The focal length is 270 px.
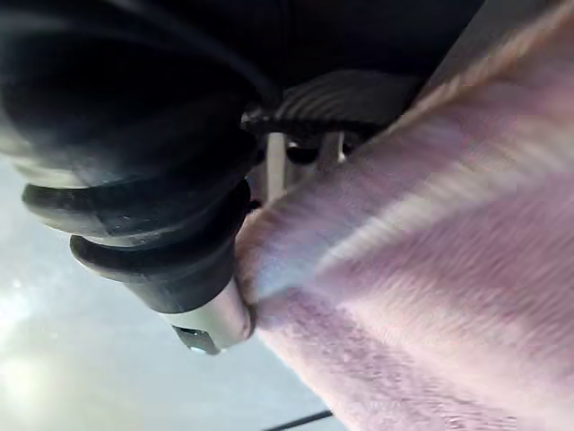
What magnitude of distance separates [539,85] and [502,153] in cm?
1.8

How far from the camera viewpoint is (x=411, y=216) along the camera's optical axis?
0.282 ft

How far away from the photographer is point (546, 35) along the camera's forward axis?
0.066 m

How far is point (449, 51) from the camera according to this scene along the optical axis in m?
0.080

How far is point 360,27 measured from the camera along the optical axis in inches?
2.78

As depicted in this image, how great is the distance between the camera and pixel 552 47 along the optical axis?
6.5 cm

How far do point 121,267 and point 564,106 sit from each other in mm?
114

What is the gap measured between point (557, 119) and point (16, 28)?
110 mm

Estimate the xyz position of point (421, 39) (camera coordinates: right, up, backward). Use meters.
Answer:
(0.040, 0.053, -0.077)

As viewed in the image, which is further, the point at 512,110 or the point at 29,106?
the point at 512,110

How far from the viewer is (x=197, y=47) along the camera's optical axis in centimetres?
4.5

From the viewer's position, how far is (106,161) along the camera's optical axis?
4.6 centimetres

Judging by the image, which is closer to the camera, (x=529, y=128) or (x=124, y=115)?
(x=124, y=115)

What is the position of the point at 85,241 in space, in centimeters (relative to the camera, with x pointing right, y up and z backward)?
(-4.5, -0.4, -6.4)

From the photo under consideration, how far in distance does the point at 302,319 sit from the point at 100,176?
0.242ft

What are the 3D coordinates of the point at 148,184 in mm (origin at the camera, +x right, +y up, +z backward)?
(-26, 8, -54)

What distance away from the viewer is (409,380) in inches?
3.59

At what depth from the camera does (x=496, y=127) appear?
7.5 centimetres

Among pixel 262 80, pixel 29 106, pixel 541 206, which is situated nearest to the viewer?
pixel 29 106

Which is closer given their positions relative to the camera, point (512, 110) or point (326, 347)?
point (512, 110)

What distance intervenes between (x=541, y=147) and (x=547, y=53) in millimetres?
23

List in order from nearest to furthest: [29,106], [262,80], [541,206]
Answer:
1. [29,106]
2. [262,80]
3. [541,206]
